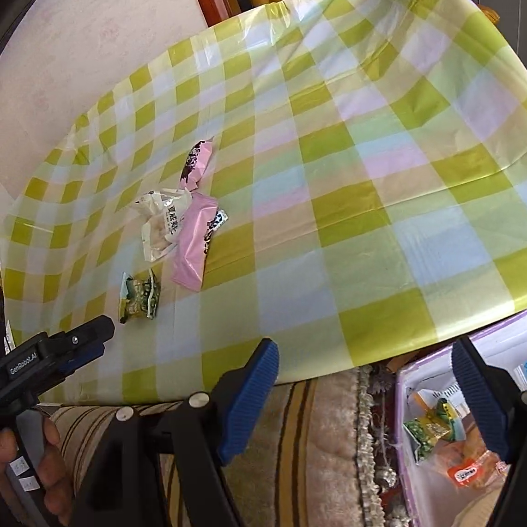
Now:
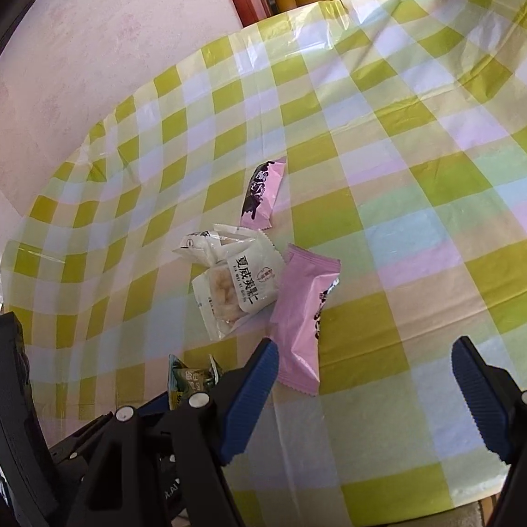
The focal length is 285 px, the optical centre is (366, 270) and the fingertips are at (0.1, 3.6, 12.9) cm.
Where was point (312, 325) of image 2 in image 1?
[202, 244]
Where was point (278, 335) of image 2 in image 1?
[179, 250]
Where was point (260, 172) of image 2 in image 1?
[194, 149]
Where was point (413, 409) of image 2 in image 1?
[252, 298]
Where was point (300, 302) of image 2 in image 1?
[192, 226]
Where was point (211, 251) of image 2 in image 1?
[153, 203]
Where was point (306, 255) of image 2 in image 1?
[202, 197]
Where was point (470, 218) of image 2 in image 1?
[327, 168]
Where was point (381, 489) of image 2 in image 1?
[224, 356]
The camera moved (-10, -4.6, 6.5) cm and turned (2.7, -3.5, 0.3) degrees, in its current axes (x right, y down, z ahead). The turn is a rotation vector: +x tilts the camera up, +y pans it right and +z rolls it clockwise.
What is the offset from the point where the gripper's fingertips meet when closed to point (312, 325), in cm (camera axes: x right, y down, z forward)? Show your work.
Match in image 1: (202, 244)
Lens distortion: too large to triangulate
Depth ≈ 16.9 cm
Right of the camera = (x - centre x) · depth / focal length = (312 - 366) · 16.9 / 285 = -3.2 cm
Down from the camera = (y - centre y) · depth / focal length = (325 - 270) · 16.9 / 285 = 3.3 cm
Offset = (right, down, depth) - fingertips = (-3.2, 3.3, 16.9) - (0.1, 3.6, 12.9) = (-3.3, -0.3, 4.0) cm
Would the fingertips close on that exact spot? no
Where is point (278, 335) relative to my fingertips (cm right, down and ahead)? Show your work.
Match in image 1: (179, 250)
Lens distortion: too large to triangulate
Depth ≈ 15.7 cm
Right of the camera ≈ -5.1 cm
Down from the camera ≈ 3.8 cm
Offset = (right, down, depth) - fingertips = (-5.1, 3.8, 15.7) - (0.1, 3.6, 12.9) = (-5.2, 0.2, 2.8) cm
Would the fingertips close on that exact spot? no
